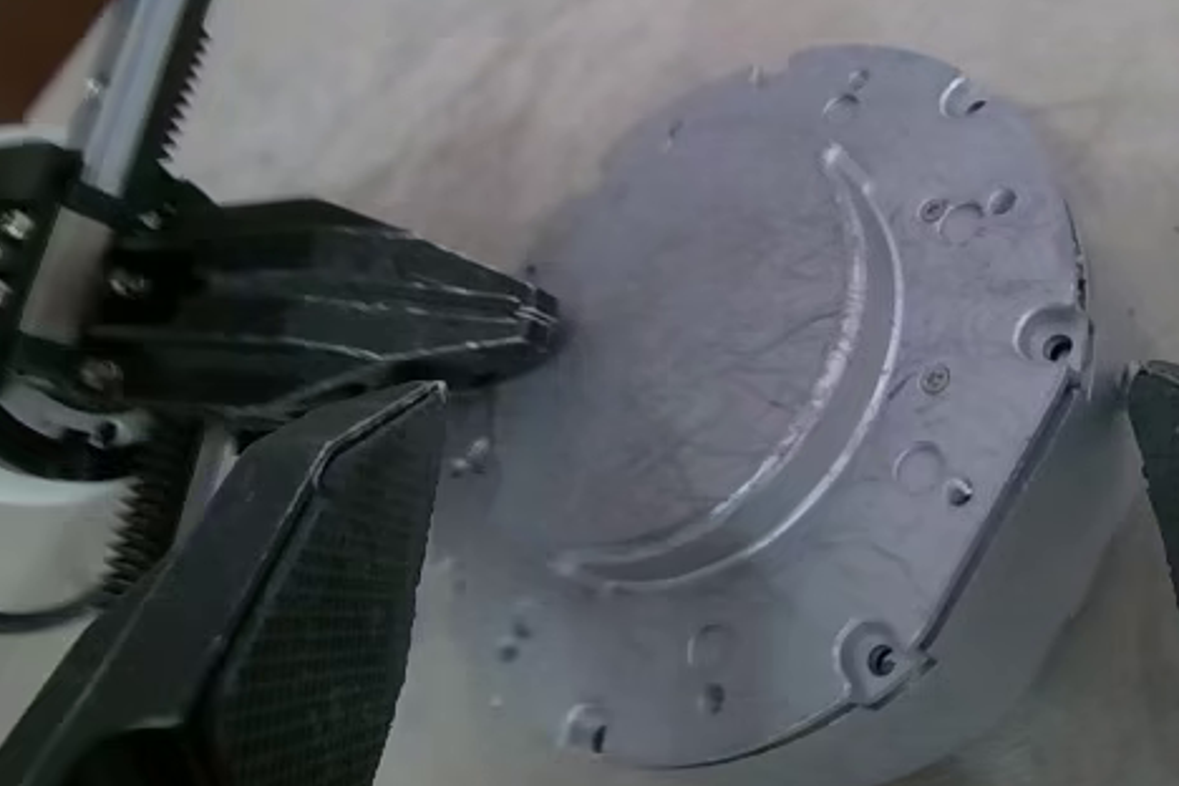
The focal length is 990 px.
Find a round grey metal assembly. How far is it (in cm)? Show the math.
Pixel: (772, 540)
Opposite edges: (649, 767), (969, 82)
Size in the image = sqrt((969 - 649)^2 + (767 - 82)^2) = 756 px
Real size ≈ 8.2 cm
Distance from the camera = focal length * real size / size in the image = 990 * 8.2 / 756 = 10.7 cm
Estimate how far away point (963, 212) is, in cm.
10.6
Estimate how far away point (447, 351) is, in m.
0.126
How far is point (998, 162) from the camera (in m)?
0.106
